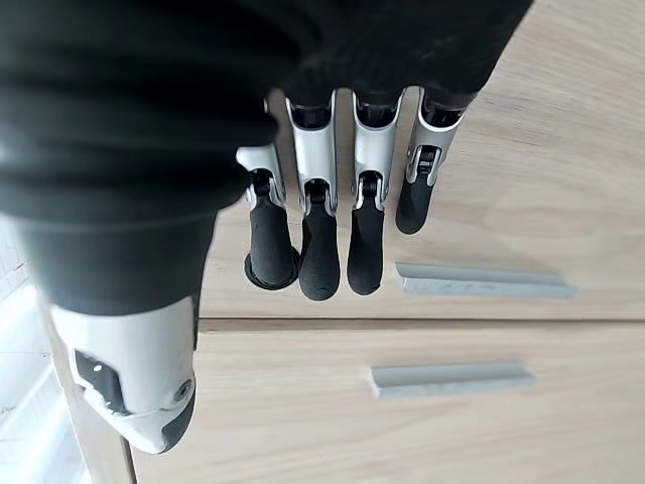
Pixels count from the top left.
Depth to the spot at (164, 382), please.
Approximately 71 millimetres

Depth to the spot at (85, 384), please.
Approximately 67 millimetres

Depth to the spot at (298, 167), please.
Approximately 138 millimetres

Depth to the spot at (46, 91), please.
Approximately 40 millimetres

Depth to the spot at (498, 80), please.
Approximately 131 millimetres

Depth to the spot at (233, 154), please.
Approximately 62 millimetres

